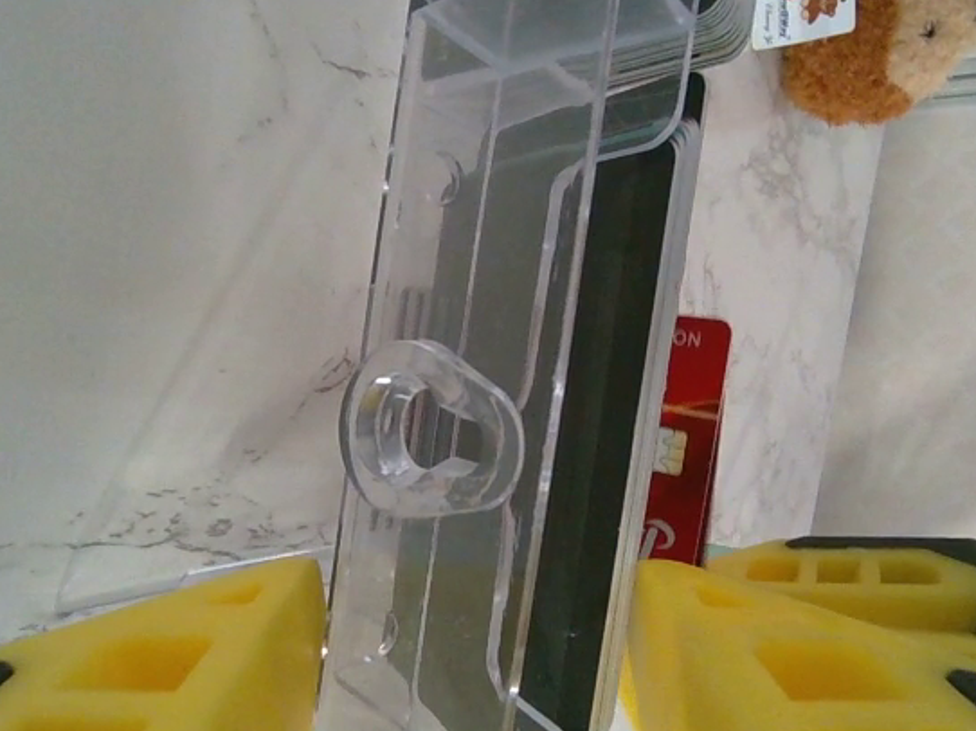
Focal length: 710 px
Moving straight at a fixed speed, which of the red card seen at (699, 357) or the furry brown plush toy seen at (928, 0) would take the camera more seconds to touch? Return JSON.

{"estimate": "the furry brown plush toy"}

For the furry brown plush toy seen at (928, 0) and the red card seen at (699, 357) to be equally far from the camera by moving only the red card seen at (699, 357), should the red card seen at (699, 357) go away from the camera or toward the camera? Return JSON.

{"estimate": "away from the camera"}

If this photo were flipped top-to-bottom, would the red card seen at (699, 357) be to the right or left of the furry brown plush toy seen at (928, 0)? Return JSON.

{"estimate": "left"}

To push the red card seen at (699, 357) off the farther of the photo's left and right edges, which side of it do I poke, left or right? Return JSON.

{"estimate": "right"}

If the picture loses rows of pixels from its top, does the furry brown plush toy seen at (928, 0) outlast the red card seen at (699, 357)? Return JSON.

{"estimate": "no"}

